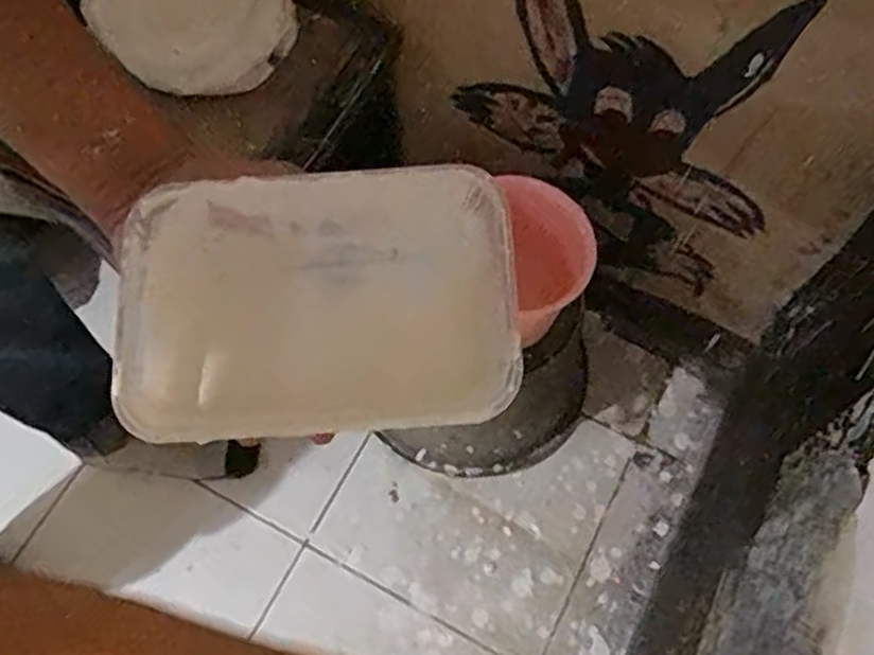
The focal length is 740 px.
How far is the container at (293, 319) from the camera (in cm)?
33.8
